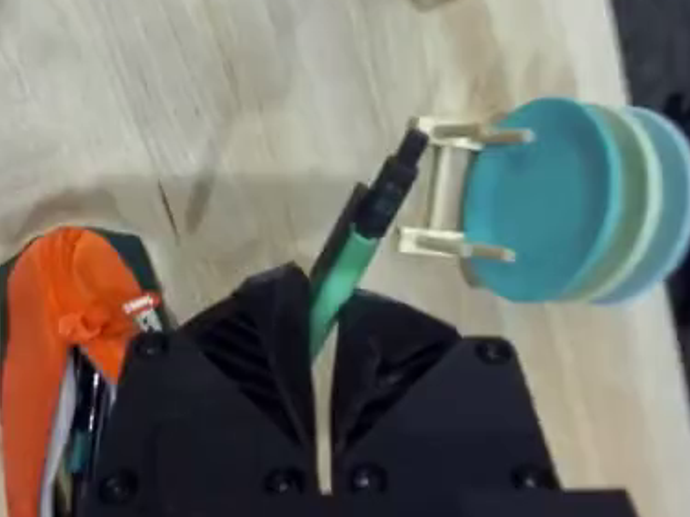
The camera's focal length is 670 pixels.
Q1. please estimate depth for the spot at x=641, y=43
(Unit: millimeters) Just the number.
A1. 1416

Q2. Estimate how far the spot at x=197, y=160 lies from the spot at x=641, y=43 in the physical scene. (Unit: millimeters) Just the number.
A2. 1309

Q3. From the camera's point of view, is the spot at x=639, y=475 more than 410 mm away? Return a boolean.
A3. true

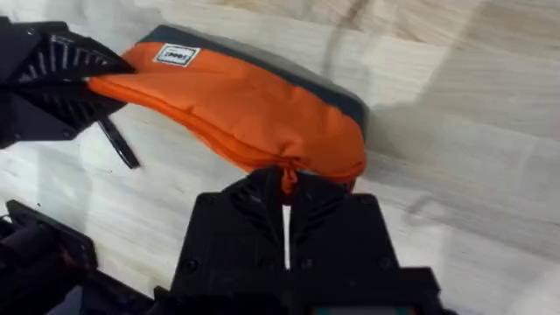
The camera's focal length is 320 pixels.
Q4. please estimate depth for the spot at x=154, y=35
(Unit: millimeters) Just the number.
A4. 288

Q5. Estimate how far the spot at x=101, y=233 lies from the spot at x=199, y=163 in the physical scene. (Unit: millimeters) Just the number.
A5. 266

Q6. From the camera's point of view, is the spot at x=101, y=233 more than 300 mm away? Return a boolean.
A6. true

